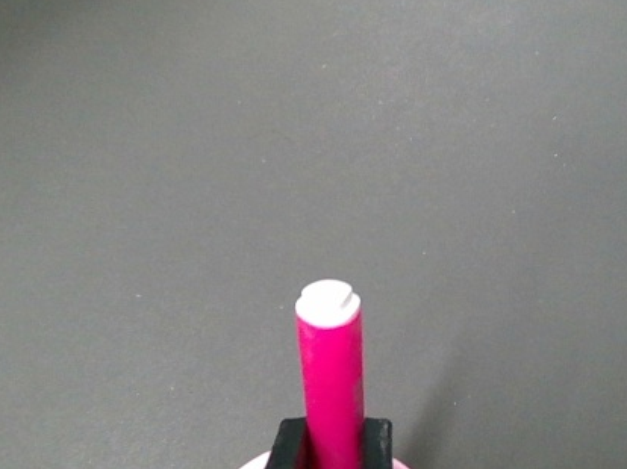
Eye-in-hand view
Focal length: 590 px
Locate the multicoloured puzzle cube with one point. The camera can't see the multicoloured puzzle cube from here.
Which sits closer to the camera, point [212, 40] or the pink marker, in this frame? The pink marker is in front.
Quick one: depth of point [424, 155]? Depth: 0.350 m.
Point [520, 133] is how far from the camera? 0.356 m or so.
